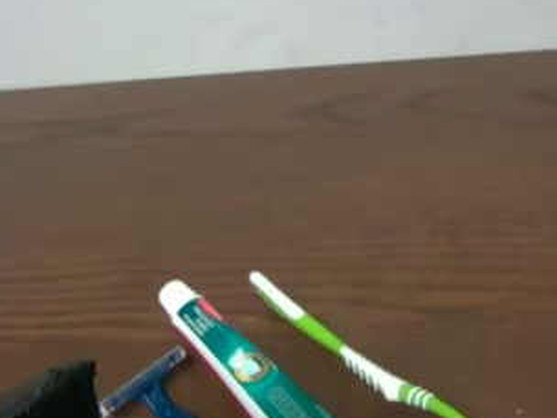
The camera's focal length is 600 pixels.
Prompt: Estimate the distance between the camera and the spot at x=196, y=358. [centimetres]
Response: 32.2

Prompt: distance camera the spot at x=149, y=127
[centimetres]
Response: 54.5

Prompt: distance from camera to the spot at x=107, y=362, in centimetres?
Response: 33.3

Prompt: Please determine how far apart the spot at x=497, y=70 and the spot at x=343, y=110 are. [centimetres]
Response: 16.2

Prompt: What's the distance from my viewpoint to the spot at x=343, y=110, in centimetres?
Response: 52.3

